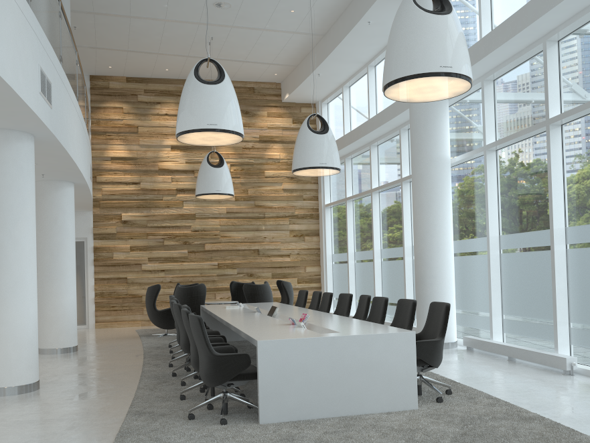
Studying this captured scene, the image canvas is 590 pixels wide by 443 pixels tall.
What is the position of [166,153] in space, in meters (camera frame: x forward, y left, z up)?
(16.34, 3.48, 1.84)

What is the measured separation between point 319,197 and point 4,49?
12024mm

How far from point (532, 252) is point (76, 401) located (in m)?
6.19

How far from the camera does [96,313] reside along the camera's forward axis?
15.6m

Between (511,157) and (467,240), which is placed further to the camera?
(467,240)

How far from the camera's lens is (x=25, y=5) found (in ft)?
20.4

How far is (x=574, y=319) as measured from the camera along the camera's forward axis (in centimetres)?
734

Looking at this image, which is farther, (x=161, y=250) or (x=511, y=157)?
(x=161, y=250)

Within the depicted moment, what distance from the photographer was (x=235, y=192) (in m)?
16.6

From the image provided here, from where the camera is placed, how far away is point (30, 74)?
6327mm

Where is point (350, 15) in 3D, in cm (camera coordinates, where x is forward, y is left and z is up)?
(1223, -112, 413)

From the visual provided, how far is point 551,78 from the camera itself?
7.71 metres

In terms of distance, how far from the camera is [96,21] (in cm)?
1282

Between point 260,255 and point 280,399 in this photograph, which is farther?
point 260,255

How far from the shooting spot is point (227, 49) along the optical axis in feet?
47.7

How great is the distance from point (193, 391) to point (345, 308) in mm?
3151

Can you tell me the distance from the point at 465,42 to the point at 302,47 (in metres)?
9.25

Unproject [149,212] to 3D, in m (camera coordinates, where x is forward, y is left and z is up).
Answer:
(16.12, 3.93, 0.24)

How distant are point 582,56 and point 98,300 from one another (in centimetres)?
1270

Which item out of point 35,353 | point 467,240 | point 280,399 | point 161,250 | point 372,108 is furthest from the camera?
point 161,250

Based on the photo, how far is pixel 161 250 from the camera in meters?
16.1

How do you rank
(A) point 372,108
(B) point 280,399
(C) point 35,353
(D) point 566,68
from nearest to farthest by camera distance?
1. (B) point 280,399
2. (C) point 35,353
3. (D) point 566,68
4. (A) point 372,108

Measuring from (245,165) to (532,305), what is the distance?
10120mm
